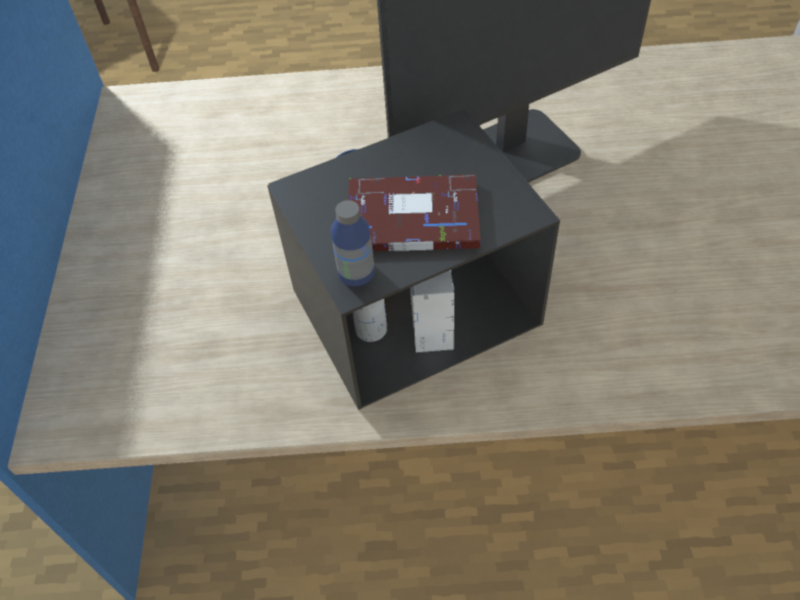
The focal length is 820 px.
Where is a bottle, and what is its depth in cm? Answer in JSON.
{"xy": [352, 245], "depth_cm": 106.3}
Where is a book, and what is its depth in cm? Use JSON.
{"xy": [419, 211], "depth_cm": 118.7}
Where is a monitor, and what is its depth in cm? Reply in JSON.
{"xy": [501, 65], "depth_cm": 144.4}
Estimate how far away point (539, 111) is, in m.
1.704
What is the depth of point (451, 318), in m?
1.298
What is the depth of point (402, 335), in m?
1.392
